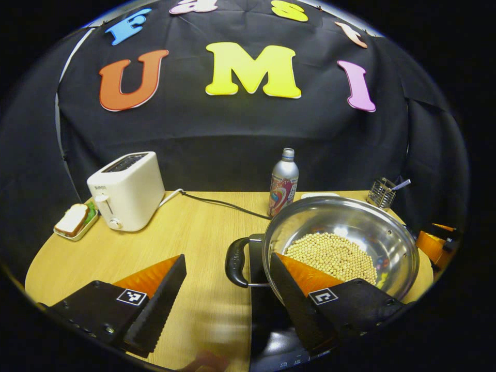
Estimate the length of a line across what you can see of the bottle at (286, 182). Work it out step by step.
True size ≈ 5.8 cm
Opposite edges: (270, 181), (297, 184)
Size in pixels = √((297 - 270)² + (184 - 181)²) = 27 px
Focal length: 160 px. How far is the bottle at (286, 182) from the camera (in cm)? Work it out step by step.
Depth = focal length · true size / size in pixels = 160 · 5.8 / 27 = 34.4 cm
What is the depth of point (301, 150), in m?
0.544
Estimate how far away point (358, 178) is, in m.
0.564
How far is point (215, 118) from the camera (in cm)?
50.3
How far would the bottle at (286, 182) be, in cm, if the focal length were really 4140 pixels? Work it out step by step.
Depth = focal length · true size / size in pixels = 4140 · 5.8 / 27 = 889.3 cm
